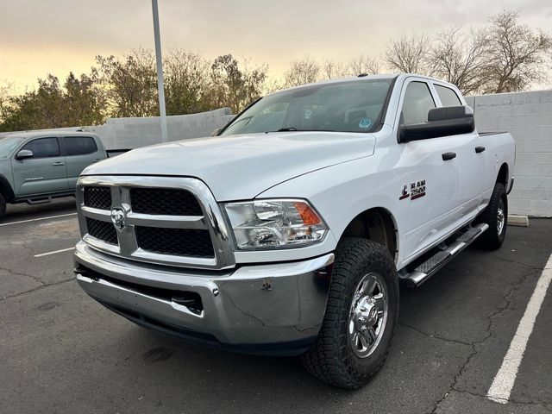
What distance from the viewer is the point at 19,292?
4508 mm

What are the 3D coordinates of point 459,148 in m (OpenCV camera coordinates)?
(1.68, -0.53, 3.91)

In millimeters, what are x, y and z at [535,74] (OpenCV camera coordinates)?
(16610, -8485, 27344)

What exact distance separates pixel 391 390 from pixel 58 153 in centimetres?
939

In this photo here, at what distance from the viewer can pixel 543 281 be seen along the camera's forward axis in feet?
14.2

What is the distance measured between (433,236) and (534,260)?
2.40 metres

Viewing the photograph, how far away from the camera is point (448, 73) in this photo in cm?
2586

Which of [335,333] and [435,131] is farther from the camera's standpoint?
[435,131]

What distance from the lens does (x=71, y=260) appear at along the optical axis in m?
5.66

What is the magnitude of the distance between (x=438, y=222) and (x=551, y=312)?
1231 mm

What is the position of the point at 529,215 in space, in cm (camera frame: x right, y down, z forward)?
(438, 14, 739)

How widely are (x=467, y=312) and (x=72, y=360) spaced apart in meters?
3.15

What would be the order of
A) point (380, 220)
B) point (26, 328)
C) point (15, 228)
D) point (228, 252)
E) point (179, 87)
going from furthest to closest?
point (179, 87) → point (15, 228) → point (26, 328) → point (380, 220) → point (228, 252)

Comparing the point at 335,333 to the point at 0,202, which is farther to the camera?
the point at 0,202

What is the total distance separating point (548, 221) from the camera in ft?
23.2

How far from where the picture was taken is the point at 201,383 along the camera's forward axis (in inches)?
107

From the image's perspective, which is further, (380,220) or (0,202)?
(0,202)

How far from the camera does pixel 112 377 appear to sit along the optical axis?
2.84 m

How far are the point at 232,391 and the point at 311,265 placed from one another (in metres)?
1.12

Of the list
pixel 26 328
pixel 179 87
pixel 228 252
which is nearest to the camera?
pixel 228 252

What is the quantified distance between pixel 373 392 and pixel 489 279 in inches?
99.6

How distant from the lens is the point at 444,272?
4738 mm

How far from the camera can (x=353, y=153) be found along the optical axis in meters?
2.62
